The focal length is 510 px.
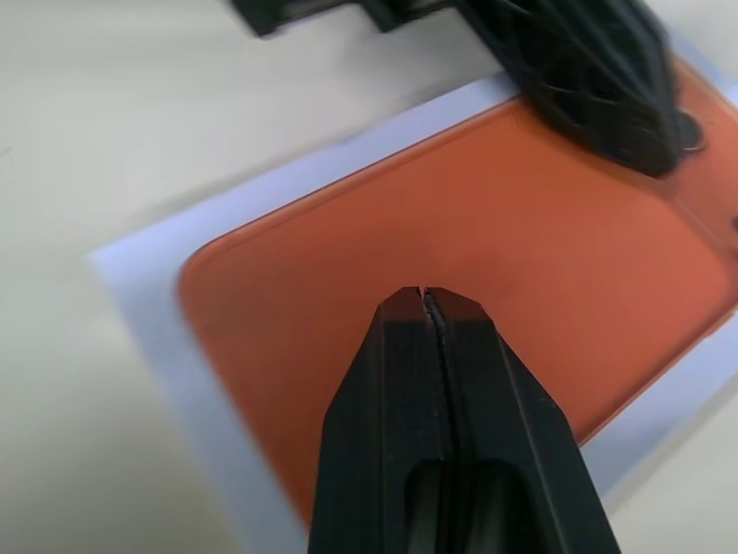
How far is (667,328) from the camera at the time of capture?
0.115 m

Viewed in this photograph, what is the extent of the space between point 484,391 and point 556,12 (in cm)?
9.0

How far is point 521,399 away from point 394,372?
17 millimetres

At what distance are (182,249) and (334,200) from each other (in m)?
0.035

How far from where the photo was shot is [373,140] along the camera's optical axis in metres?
0.127

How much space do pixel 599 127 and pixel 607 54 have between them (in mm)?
20

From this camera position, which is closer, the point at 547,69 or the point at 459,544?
the point at 459,544

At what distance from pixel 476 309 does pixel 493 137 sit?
0.221 feet

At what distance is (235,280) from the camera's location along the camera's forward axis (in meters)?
0.103

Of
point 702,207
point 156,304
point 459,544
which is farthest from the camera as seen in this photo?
point 702,207

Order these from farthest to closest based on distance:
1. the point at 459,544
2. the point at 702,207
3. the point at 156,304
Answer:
1. the point at 702,207
2. the point at 156,304
3. the point at 459,544

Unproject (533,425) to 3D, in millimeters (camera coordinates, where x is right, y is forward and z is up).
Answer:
(21, 64, -19)

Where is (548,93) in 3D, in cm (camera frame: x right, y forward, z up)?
(4.6, 12.7, 4.7)

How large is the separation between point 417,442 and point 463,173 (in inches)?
3.24

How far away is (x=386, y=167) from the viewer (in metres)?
0.123

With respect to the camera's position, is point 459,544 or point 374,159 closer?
point 459,544

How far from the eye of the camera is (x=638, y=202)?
13.2cm

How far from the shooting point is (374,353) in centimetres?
7.3

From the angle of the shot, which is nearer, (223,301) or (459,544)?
(459,544)

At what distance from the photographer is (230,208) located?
0.113 metres

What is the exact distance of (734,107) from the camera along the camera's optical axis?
0.162m

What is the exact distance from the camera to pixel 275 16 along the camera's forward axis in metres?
0.104

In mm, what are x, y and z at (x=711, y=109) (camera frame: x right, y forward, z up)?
(111, 160, 54)
